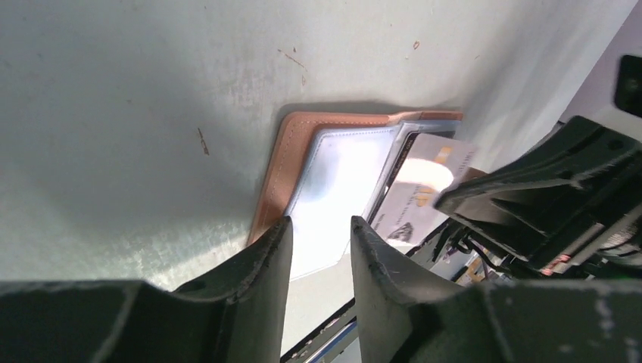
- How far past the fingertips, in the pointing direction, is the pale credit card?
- 2.5 in
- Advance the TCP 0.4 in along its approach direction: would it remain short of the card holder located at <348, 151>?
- yes
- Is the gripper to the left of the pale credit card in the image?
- yes
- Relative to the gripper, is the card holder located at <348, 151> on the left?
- no
